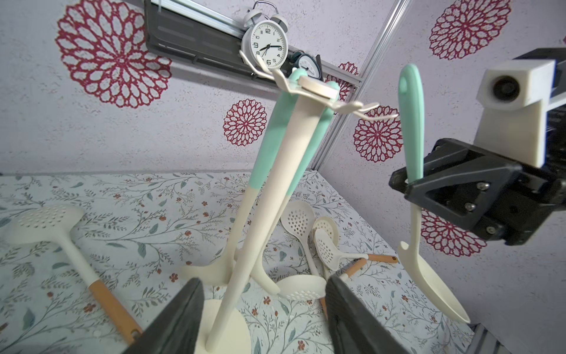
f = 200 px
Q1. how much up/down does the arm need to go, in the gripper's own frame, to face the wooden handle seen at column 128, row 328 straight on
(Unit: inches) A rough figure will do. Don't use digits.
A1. down by nine inches

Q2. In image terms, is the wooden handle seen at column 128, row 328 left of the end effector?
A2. yes

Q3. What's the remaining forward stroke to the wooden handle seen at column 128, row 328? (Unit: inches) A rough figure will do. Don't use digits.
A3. four inches

